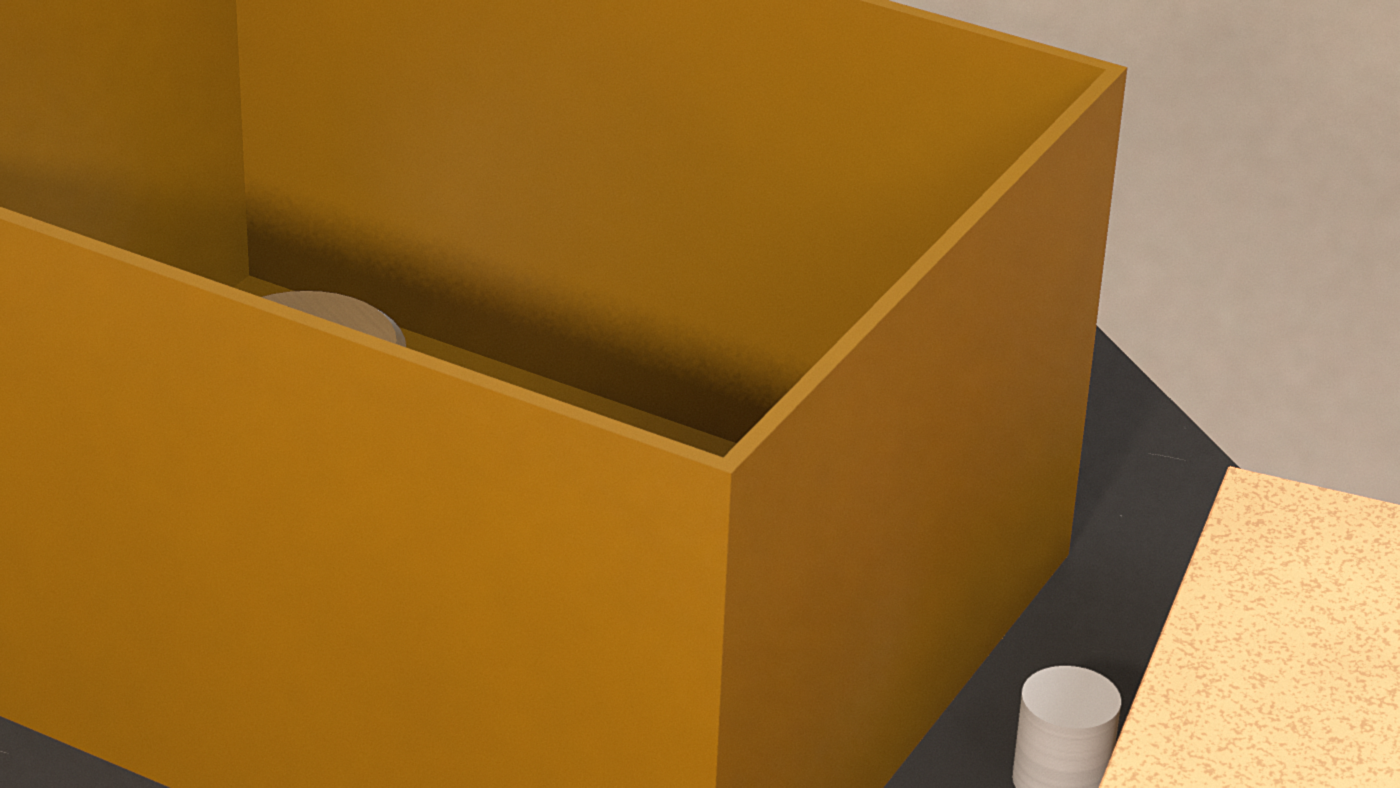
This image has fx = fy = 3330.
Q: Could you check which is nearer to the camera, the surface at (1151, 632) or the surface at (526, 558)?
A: The surface at (526, 558)
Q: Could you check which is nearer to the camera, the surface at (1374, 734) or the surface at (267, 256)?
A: The surface at (1374, 734)
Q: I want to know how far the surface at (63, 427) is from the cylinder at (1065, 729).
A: Approximately 0.365 metres
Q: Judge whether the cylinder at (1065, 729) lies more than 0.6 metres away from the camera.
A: Yes
